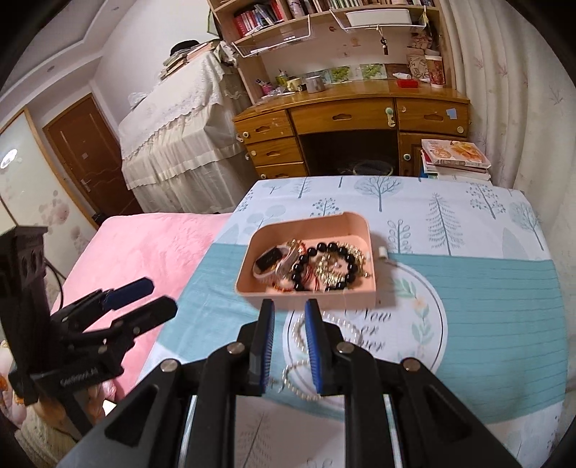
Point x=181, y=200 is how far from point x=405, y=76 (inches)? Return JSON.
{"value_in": 68.5}
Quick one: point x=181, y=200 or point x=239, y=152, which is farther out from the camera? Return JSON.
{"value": "point x=181, y=200"}
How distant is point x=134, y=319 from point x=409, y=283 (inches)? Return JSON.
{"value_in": 11.6}
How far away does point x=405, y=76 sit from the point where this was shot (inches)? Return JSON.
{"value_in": 32.2}
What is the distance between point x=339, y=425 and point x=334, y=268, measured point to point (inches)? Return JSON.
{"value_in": 8.1}
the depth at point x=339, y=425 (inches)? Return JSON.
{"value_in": 6.7}
